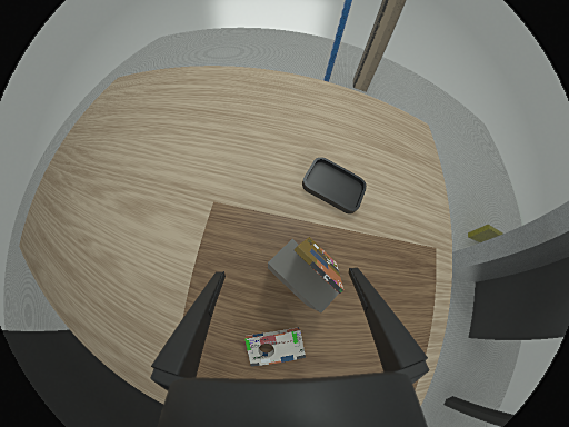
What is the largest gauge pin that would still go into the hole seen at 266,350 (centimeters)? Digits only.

1.9

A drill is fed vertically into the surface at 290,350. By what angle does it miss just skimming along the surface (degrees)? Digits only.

90

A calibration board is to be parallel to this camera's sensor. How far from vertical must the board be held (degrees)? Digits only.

69

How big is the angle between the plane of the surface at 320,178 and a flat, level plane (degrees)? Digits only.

0

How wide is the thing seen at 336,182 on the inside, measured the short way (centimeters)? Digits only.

5.6

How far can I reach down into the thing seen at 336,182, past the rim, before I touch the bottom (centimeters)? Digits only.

0.8

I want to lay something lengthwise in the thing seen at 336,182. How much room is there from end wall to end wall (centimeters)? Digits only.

8.4

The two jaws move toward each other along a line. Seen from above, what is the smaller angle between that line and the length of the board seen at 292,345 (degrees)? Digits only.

8

